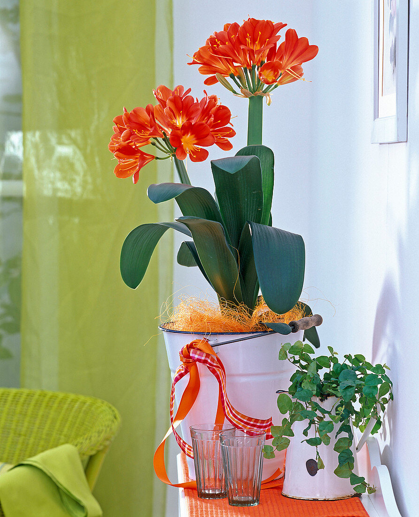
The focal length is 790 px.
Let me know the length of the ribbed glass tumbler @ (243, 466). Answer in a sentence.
The actual length of the ribbed glass tumbler @ (243, 466) is close to 0.12 metres.
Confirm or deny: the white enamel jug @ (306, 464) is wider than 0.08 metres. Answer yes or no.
yes
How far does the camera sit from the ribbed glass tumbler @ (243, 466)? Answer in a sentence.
The ribbed glass tumbler @ (243, 466) appears at a camera distance of 1.25 metres.
